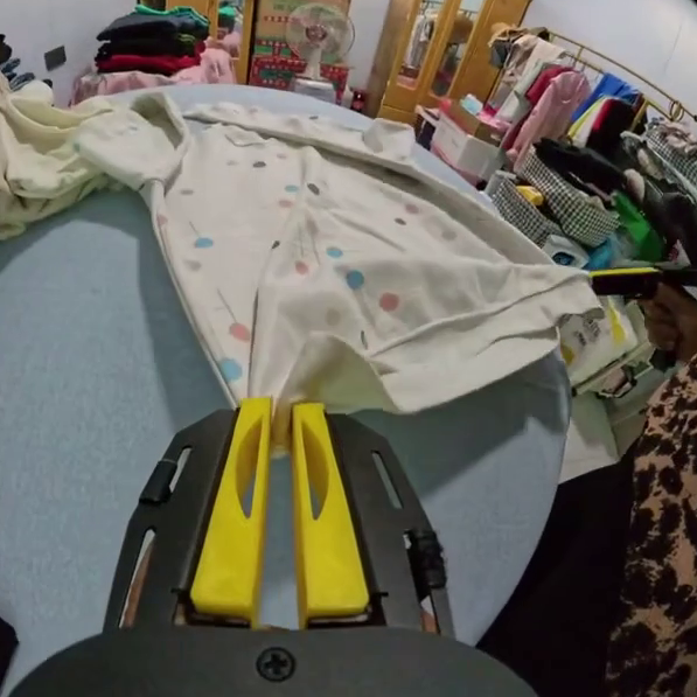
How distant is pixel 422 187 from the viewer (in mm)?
569

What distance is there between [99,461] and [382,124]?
813mm

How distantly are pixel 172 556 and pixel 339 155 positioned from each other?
0.662 metres

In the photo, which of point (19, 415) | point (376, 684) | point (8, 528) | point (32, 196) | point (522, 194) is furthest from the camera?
point (522, 194)

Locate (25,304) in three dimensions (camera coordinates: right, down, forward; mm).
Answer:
(-363, -73, 259)

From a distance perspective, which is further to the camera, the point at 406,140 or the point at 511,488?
the point at 406,140

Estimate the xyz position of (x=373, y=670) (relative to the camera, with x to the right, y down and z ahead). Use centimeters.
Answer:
(0.8, 5.2, 3.8)

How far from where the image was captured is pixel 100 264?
12.45 inches

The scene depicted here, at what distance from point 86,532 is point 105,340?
186mm

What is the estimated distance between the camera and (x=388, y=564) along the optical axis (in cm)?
6.5

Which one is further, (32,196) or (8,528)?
(32,196)

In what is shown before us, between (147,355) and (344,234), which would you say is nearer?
(147,355)

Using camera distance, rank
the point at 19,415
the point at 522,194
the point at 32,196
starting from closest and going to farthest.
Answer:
the point at 19,415
the point at 32,196
the point at 522,194

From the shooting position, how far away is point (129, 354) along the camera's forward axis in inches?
10.51

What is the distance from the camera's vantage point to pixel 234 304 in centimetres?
31.8

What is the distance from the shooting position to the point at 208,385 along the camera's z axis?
0.890 feet

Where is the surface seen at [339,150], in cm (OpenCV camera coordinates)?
(-0.1, -37.2, 57.2)

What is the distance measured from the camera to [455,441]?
0.319 meters

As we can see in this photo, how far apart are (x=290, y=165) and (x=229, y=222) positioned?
0.203m

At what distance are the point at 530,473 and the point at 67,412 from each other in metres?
0.483

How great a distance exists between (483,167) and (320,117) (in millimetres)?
2073

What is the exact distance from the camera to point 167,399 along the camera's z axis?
254 millimetres

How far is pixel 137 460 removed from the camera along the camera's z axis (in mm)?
219
